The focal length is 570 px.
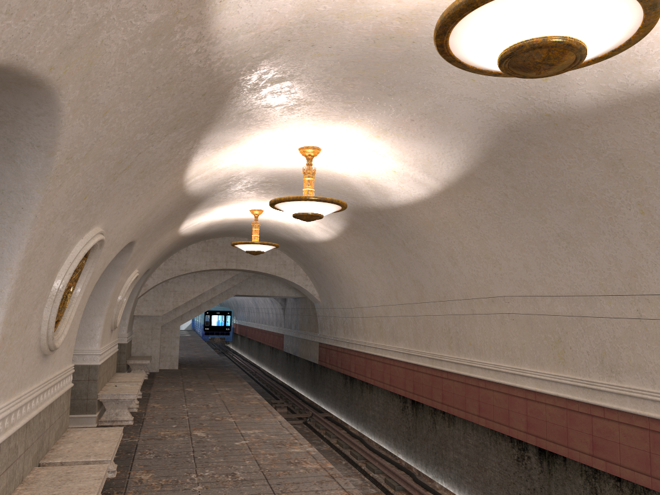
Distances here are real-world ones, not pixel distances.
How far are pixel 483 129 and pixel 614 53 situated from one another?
2.80m

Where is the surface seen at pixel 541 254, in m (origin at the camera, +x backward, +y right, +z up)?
(-6.64, 2.45, -0.08)

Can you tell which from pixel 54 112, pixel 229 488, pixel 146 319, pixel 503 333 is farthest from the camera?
pixel 146 319

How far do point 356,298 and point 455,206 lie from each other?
21.5ft

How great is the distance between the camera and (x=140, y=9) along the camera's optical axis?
2603 millimetres

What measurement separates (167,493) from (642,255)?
5.24 m

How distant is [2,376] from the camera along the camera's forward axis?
3831 mm

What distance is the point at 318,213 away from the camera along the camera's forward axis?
23.6 feet

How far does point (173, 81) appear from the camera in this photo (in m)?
3.74

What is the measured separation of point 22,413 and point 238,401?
776 cm

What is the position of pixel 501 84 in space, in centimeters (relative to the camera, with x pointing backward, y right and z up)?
(-486, 146, 139)

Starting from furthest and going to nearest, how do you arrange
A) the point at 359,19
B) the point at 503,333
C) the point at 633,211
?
the point at 503,333
the point at 633,211
the point at 359,19

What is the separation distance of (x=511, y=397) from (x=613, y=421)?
1868 mm

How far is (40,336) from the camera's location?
15.7ft

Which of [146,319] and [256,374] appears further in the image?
[256,374]

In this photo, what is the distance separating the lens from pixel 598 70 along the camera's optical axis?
13.8 feet

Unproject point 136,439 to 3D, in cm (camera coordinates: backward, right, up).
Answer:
(-834, -282, -280)

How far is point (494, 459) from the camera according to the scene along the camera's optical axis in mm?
8253

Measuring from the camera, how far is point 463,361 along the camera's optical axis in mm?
9012

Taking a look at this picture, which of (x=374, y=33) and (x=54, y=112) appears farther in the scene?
(x=374, y=33)

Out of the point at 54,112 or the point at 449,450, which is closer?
the point at 54,112

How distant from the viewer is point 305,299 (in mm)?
19900

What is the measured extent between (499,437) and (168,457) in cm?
456
